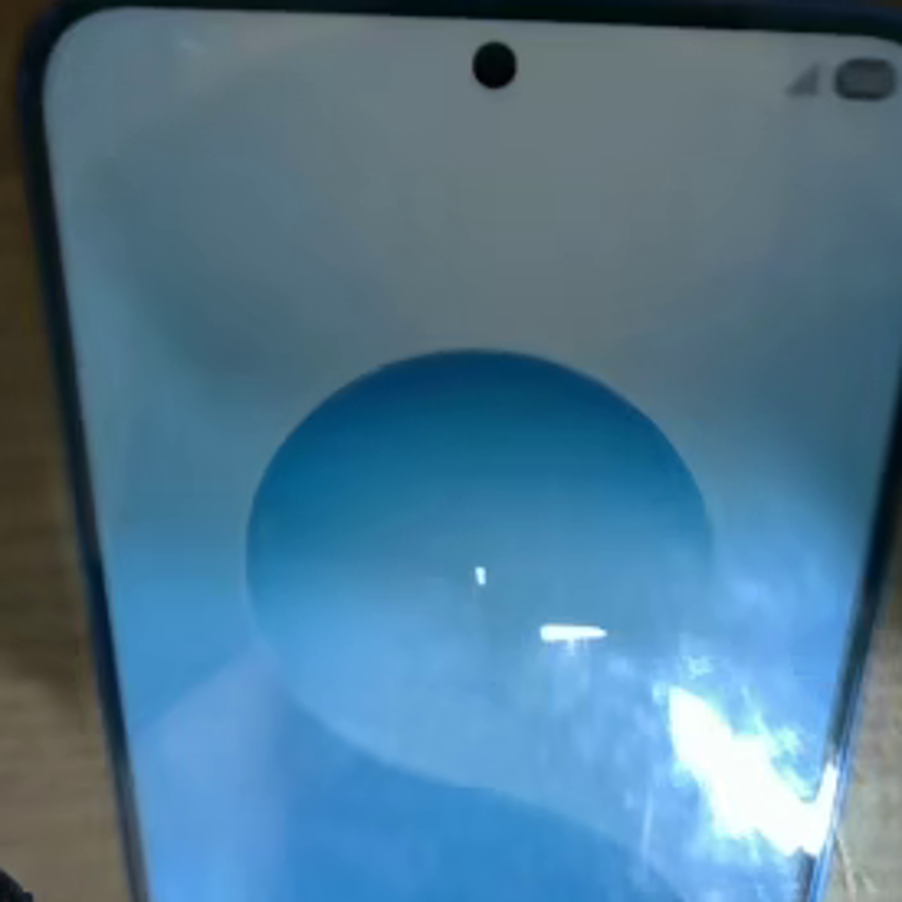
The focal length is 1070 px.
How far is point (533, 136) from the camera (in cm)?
8.6
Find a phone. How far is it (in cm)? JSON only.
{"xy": [500, 244], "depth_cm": 8.9}
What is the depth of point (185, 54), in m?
0.083
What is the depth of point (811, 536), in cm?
9.8
